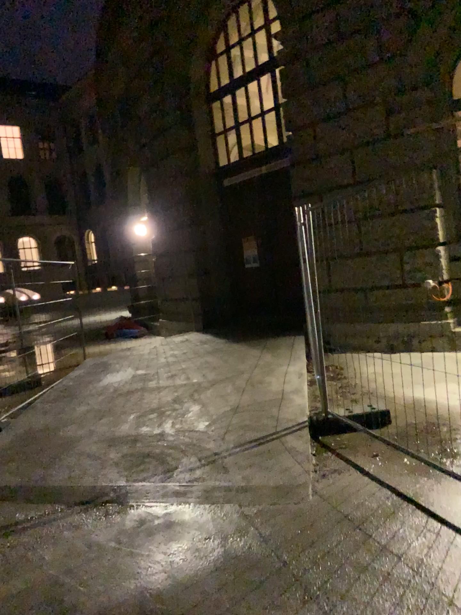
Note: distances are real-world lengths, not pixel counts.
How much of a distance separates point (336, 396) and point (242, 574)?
2.21 meters

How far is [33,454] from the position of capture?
14.5ft

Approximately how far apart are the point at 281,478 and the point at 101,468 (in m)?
1.42

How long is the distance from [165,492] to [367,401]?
5.24 feet

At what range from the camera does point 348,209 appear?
3805mm

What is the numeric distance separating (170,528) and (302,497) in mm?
840

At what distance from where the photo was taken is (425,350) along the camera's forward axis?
123 inches

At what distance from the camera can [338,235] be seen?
3.99 meters

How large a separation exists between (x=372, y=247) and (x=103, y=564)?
8.33 feet

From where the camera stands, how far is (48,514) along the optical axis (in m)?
3.30

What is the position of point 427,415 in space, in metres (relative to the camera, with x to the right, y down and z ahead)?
(1.23, 0.71, 3.17)

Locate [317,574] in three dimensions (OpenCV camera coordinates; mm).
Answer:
(407, 1272, 2383)

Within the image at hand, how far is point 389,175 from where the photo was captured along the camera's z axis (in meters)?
3.23

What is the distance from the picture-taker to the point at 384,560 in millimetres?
2449

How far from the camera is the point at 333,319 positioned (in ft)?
13.9

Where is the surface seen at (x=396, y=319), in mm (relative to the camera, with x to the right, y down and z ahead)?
(1096, 123, 3367)

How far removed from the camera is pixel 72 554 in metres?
2.78

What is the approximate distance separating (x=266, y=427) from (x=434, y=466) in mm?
1590
